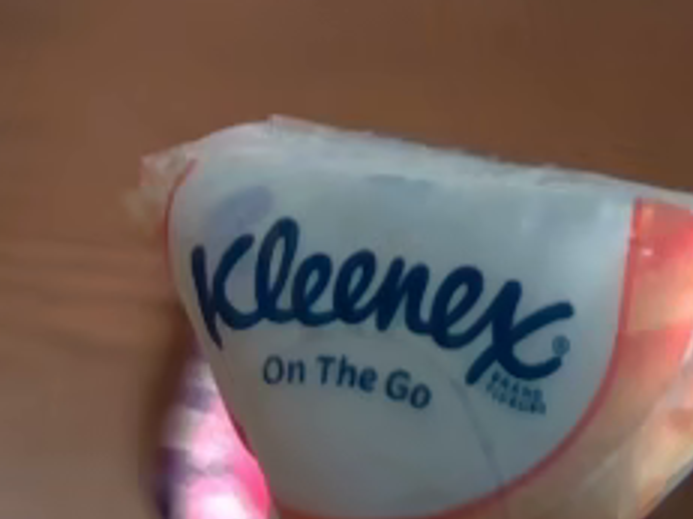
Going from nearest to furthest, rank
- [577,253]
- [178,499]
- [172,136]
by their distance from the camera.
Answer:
1. [577,253]
2. [178,499]
3. [172,136]

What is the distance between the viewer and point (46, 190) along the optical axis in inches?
16.36

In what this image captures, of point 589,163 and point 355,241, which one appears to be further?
point 589,163

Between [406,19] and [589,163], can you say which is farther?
[589,163]

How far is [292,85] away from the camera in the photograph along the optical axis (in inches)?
18.60

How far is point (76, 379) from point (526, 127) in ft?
0.898

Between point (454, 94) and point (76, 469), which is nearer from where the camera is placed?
point (76, 469)

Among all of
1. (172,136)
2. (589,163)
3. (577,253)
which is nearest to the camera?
(577,253)

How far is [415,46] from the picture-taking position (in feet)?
1.669

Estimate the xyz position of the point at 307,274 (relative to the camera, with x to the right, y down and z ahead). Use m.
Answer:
(-0.003, 0.001, 0.071)

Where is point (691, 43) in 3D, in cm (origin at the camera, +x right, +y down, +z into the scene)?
(22.5, -14.0, 61.0)

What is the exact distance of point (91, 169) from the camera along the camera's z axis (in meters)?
0.425

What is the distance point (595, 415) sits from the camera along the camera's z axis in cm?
6.7

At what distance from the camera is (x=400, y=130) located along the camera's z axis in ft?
1.637

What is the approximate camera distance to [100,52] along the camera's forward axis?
431mm

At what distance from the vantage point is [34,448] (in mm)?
407

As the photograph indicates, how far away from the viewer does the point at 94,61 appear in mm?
429

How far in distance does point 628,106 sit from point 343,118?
0.198 meters

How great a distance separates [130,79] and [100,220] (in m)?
0.064

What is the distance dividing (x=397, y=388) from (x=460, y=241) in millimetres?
11

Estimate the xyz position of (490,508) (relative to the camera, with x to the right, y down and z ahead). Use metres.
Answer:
(0.010, 0.017, 0.068)

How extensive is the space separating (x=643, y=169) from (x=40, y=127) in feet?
1.142

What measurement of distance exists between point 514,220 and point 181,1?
0.407 m
